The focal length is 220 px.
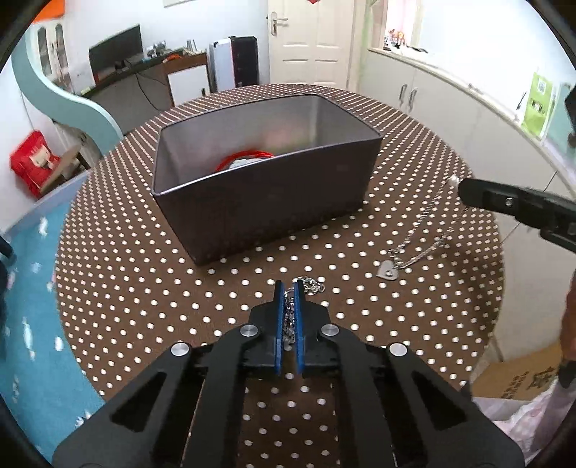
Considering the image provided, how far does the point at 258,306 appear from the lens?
97 millimetres

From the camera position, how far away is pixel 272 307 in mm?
96

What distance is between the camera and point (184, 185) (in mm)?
93

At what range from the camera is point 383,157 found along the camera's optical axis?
22.4 cm

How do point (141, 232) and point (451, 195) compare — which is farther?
point (451, 195)

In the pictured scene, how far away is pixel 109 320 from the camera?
0.11 meters

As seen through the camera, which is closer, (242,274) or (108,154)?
(242,274)

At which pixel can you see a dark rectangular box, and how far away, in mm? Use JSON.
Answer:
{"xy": [274, 202], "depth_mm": 128}

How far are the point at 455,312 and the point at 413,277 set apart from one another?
0.04m

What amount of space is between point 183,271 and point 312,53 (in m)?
2.25

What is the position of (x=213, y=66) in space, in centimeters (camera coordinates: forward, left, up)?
(120.2, 54.7, 120.5)

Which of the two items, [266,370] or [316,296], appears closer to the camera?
[266,370]

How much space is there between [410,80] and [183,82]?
4.416 feet

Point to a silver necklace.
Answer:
(387,271)

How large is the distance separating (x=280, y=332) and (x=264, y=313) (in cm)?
1.5

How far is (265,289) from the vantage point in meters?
0.13

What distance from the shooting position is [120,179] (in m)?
0.21

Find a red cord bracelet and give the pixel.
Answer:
(245,158)

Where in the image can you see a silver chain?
(310,284)

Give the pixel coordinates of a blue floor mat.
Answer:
(32,288)

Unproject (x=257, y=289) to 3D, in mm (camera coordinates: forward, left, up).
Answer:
(132, 19, -35)

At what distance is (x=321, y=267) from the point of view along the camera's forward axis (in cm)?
14.2
